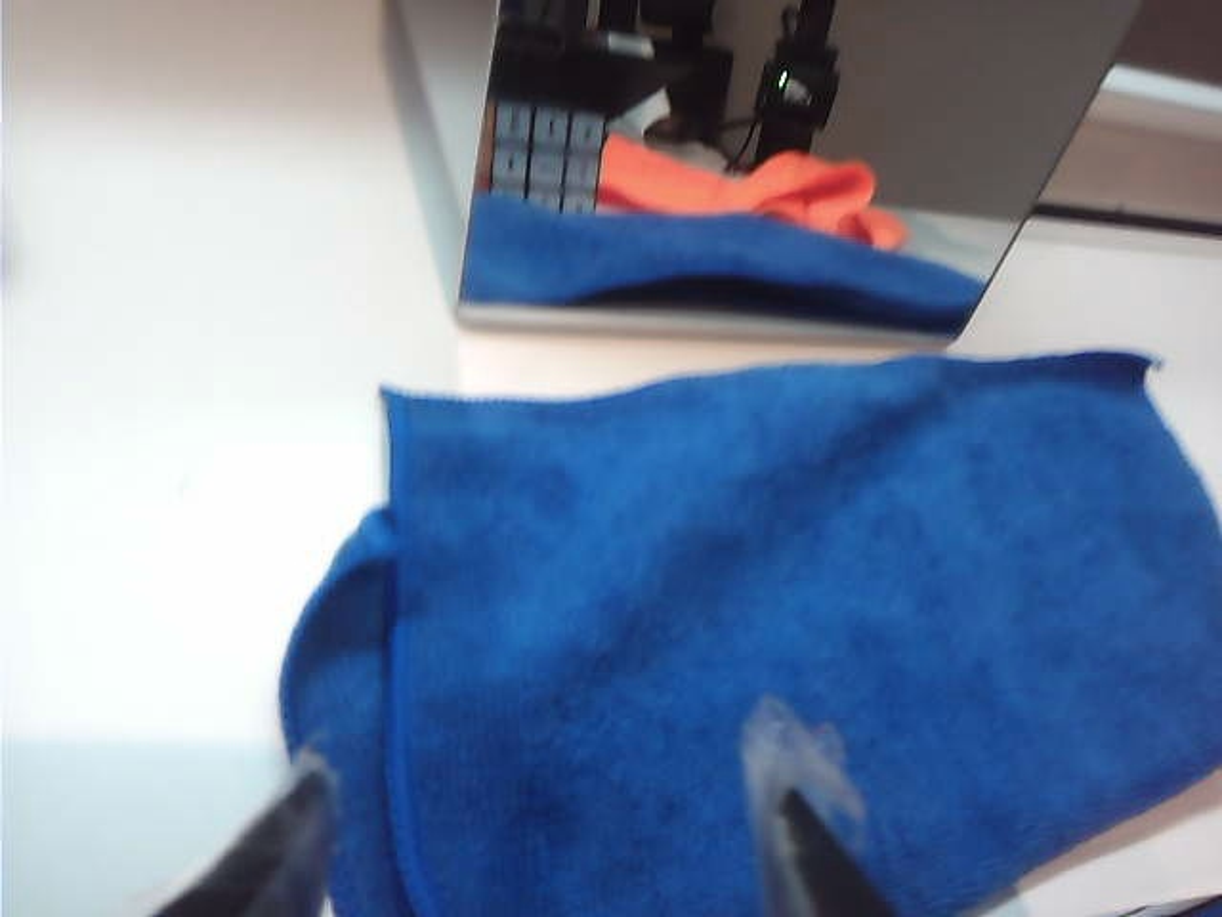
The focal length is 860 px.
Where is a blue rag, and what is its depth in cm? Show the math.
Position in the image: (766, 266)
Endpoints: (721, 304), (727, 216)
Apparent span = √((727 − 721)² + (304 − 216)²) = 88 px
Actual span ≈ 3.0 cm
Distance from the camera = focal length × actual span / apparent span = 860 × 3.0 / 88 = 29.3 cm
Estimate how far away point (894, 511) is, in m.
0.27
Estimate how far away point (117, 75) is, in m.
0.28
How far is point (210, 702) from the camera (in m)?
0.18
